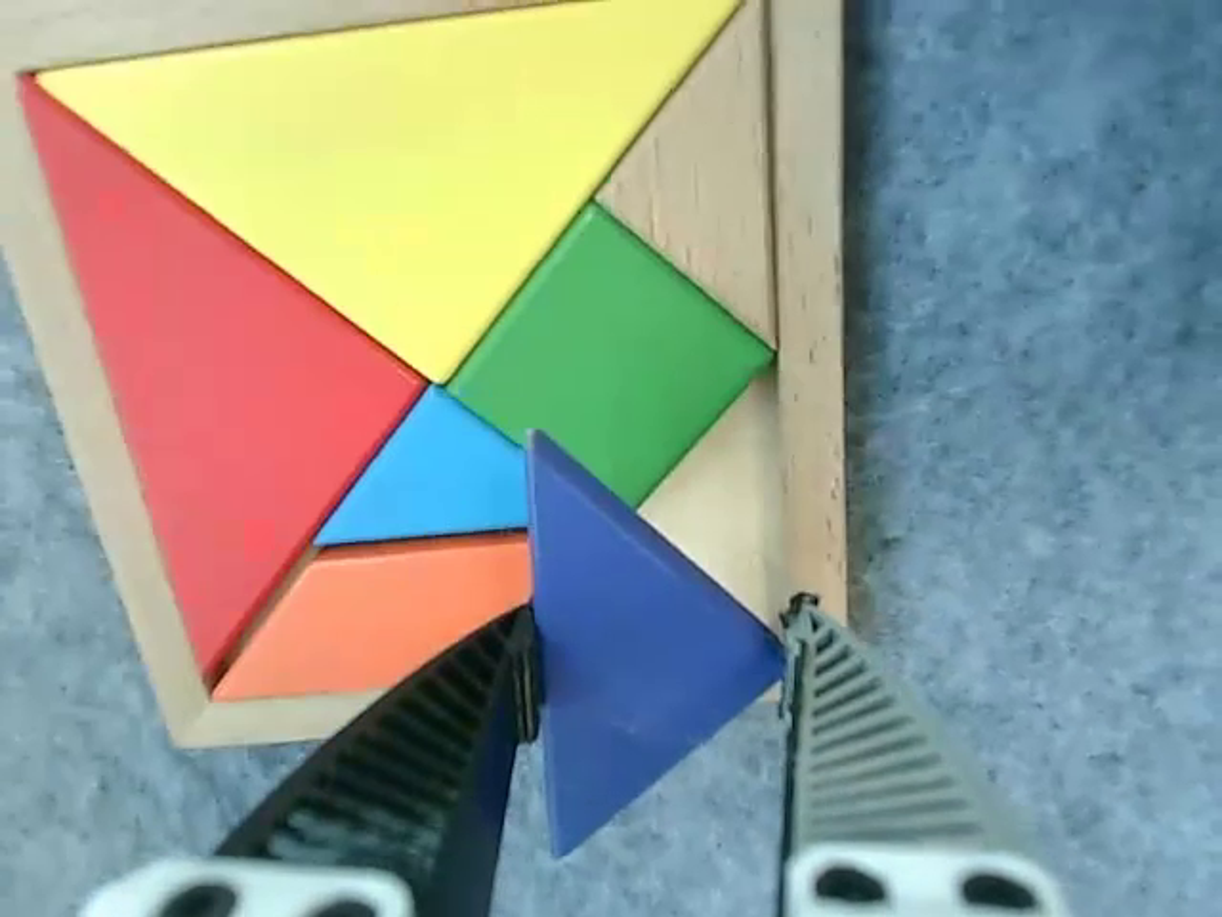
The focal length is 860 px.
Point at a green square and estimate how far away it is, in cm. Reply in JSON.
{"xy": [613, 354], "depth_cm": 12.8}
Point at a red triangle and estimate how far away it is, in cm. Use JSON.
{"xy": [189, 402], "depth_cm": 13.4}
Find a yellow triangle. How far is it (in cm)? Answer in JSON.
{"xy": [401, 174], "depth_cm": 11.8}
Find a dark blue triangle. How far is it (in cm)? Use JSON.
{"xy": [632, 667], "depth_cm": 12.5}
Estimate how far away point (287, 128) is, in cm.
11.6
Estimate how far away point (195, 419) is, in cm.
13.5
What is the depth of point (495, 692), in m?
0.102
